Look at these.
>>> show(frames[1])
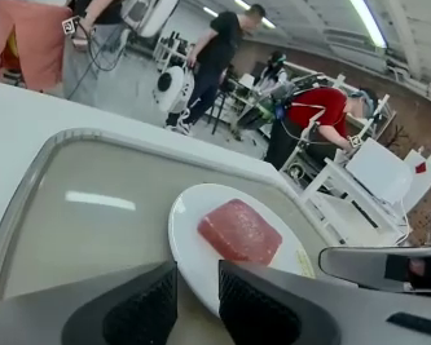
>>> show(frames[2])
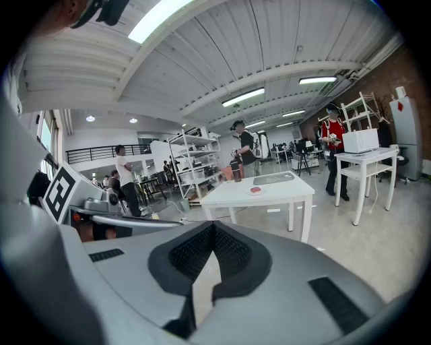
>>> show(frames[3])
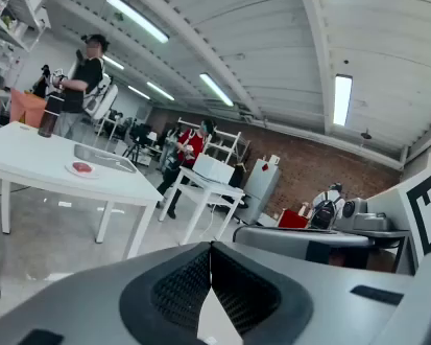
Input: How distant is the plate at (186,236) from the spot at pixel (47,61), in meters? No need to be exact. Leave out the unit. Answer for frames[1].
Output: 1.5
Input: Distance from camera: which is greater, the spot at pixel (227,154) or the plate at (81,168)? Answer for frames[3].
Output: spot at pixel (227,154)
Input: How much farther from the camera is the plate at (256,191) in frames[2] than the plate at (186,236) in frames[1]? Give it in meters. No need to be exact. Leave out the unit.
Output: 0.5
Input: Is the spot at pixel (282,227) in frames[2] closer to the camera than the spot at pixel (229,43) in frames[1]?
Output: yes
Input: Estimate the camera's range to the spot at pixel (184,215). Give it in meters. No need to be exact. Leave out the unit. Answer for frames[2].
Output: 2.2
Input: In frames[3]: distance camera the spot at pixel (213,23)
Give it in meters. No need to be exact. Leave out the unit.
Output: 1.9
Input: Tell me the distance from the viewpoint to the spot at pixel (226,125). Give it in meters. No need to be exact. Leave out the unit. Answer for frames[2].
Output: 5.2
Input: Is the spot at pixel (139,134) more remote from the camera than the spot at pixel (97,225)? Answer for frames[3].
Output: yes
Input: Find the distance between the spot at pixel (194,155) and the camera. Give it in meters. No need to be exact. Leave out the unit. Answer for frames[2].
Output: 3.3
